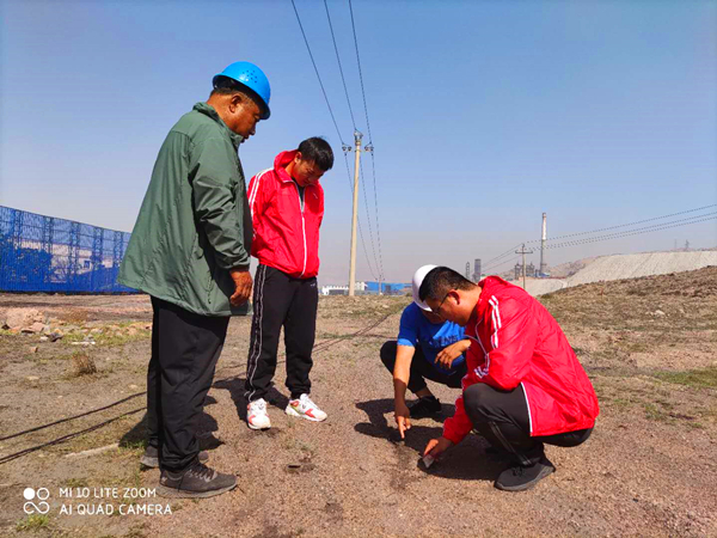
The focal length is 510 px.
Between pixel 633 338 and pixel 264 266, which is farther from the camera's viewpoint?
pixel 633 338

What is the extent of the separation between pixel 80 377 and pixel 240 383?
1.37 metres

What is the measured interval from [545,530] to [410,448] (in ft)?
3.69

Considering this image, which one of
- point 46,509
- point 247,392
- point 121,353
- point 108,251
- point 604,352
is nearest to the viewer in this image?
point 46,509

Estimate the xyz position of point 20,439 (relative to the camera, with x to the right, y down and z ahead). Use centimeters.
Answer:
(-195, 98, 292)

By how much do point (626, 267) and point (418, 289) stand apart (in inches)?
2347

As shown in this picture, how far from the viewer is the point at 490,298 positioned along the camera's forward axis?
2.52 metres

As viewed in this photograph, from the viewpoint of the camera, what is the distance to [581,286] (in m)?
21.8

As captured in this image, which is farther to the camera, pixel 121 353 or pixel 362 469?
pixel 121 353

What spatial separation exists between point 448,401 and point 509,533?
224cm

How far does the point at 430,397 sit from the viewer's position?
383 cm

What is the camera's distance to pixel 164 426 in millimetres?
2369

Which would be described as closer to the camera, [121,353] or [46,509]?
[46,509]

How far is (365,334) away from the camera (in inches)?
336

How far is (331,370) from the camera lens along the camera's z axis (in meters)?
5.37

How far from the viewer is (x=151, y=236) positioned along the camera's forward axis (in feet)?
7.75

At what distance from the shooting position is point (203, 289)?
92.7 inches

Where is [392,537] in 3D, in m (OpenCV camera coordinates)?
(0.14, 1.08, 2.04)

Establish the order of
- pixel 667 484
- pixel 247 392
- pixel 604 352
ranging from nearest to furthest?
pixel 667 484 → pixel 247 392 → pixel 604 352

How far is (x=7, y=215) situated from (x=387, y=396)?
20.9 metres

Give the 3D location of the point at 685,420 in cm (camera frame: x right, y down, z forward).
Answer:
(236, 109, 366)

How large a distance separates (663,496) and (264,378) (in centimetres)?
234

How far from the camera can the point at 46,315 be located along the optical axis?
9195 mm
